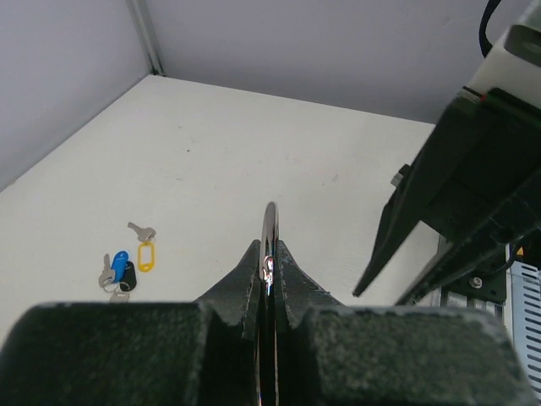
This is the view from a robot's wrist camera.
### how about the point at [244, 101], is it farther than 110 cm from the camera
no

### how about the point at [419, 138], is it farther than 100 cm from the camera
no

### how about the point at [173, 287], is it farther than 24 cm from the camera
yes

### how about the point at [148, 81], is it farther than 100 cm from the camera
no

### how about the point at [98, 213], is it farther than 80 cm from the camera
no

### how about the point at [336, 222], is it farther than 64 cm from the camera
no

### Please tell me the depth of the point at [407, 61] as seen from the camera.
61.8 cm or so.

### The point at [148, 81] and the point at [407, 61]: distance?
Just about 58.0 cm.

